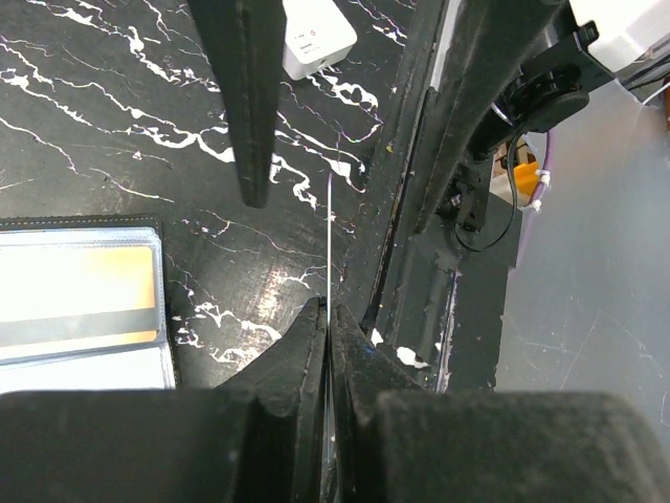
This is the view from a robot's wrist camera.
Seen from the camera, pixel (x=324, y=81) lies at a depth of 39cm.
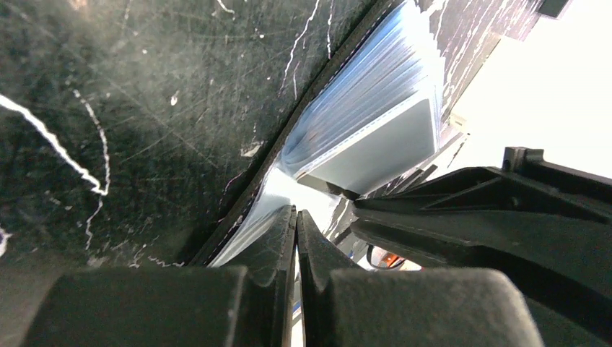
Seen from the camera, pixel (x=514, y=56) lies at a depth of 35cm.
